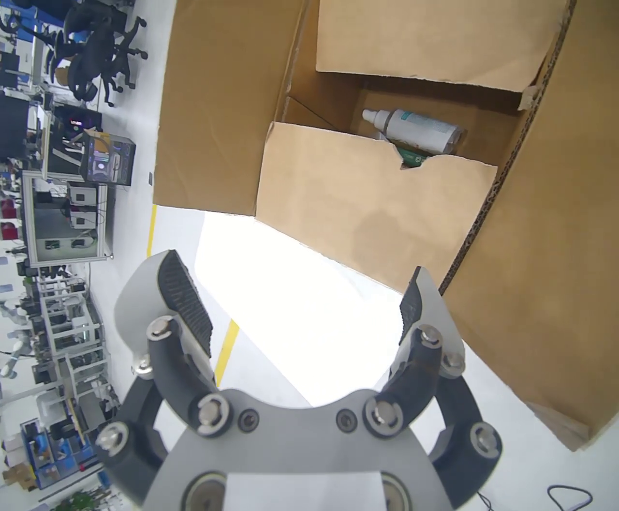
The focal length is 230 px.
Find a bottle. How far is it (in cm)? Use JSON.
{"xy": [415, 128], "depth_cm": 29.9}
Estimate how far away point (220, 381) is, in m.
1.854
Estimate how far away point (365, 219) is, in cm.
21.9
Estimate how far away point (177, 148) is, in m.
0.236
